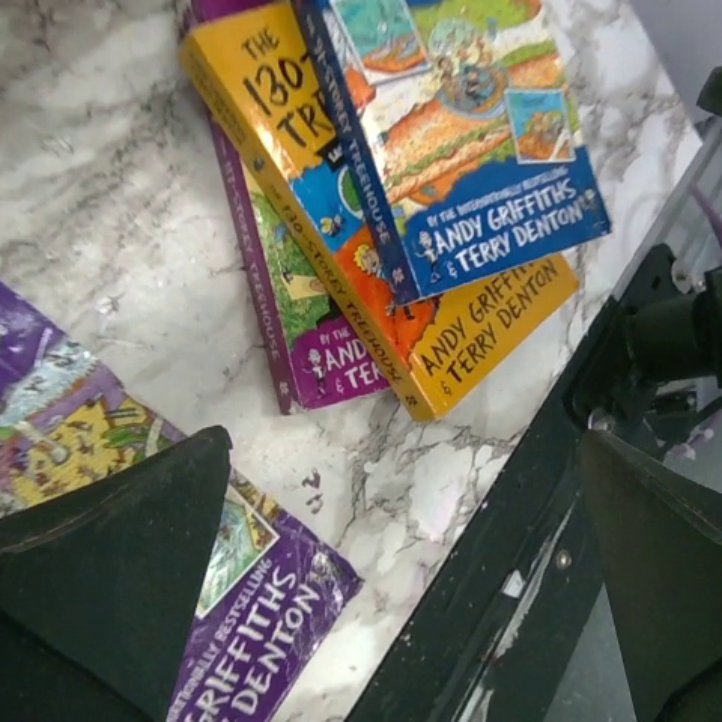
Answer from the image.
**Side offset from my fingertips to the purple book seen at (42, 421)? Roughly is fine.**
116 mm left

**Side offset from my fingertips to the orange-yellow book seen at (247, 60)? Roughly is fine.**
71 mm left

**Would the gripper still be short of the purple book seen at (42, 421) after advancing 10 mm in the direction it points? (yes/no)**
yes

